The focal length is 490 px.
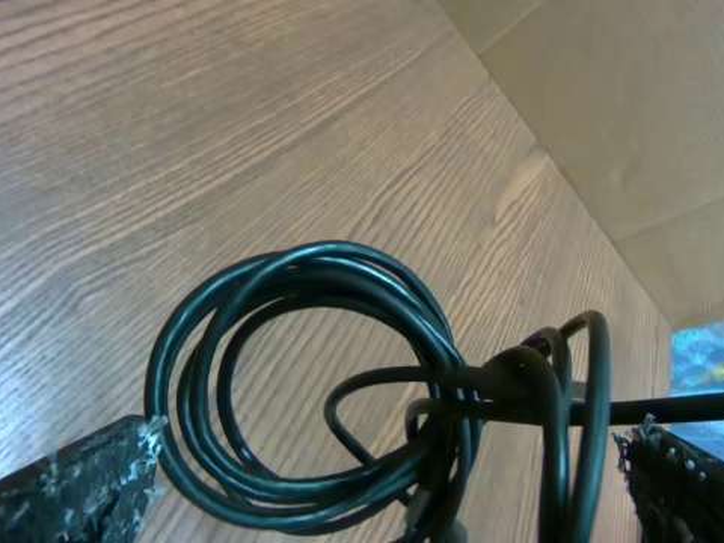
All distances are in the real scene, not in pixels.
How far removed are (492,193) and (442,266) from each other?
0.552ft

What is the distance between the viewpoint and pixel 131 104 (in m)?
0.347

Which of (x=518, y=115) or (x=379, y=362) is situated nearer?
(x=379, y=362)

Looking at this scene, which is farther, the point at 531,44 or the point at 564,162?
the point at 564,162

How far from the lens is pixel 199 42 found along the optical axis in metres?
0.404

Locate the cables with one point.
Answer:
(442,395)

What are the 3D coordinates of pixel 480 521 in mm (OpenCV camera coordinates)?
(99, 208, 400)

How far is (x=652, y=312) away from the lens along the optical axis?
798mm

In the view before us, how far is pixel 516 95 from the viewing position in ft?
2.420

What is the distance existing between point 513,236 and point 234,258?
1.232ft

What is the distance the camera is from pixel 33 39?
322 millimetres

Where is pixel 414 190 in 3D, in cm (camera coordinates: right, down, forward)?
(5.5, -8.4, 51.0)

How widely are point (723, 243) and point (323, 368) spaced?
0.685 m

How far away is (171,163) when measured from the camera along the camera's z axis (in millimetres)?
349

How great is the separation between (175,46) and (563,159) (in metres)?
0.592

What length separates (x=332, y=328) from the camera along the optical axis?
381mm

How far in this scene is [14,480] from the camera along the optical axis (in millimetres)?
70

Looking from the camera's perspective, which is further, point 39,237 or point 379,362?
point 379,362
